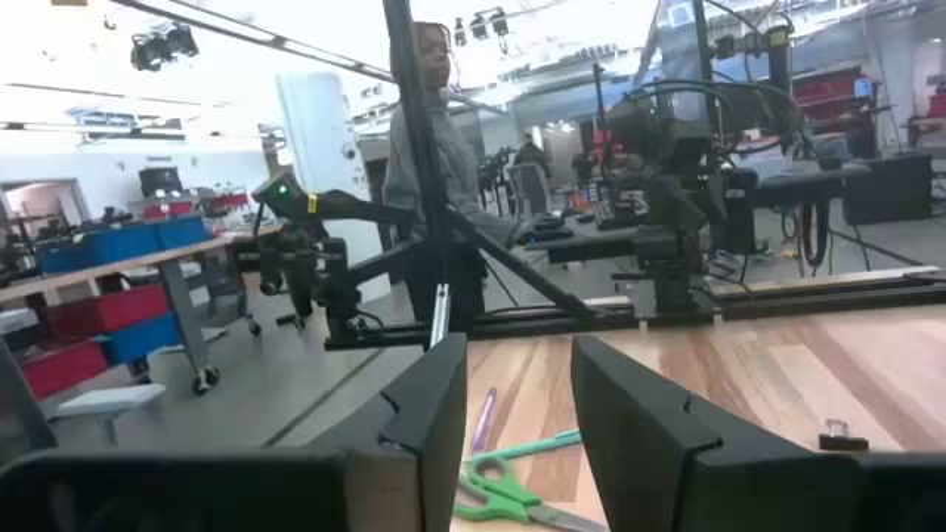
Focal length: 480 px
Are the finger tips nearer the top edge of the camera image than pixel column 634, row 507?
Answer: Yes.
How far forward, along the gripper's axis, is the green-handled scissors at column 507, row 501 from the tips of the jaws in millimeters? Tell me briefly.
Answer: Roughly 220 millimeters ahead of the tips.
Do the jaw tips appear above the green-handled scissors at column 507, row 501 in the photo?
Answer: Yes.
